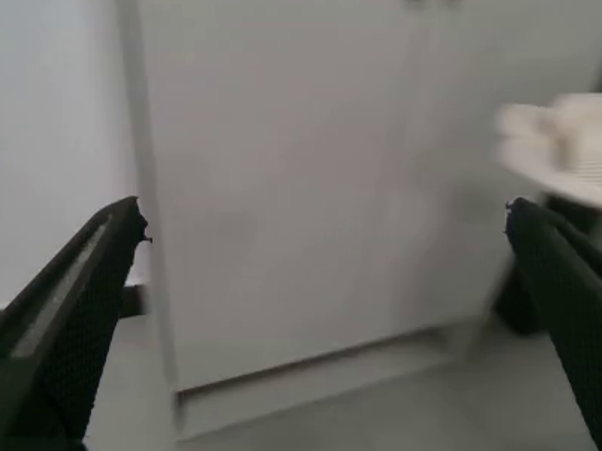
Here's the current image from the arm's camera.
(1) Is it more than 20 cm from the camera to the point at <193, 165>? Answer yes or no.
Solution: yes
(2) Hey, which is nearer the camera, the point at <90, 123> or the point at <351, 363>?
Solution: The nearer one is the point at <90, 123>.
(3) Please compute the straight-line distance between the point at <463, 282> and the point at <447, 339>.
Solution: roughly 18.3 cm
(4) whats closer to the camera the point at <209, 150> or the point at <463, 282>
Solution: Closer: the point at <209, 150>
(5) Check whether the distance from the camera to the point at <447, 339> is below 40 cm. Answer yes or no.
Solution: no
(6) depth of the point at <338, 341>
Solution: Estimated at 75.7 cm.
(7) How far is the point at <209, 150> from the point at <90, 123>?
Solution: The distance is about 32.5 cm.
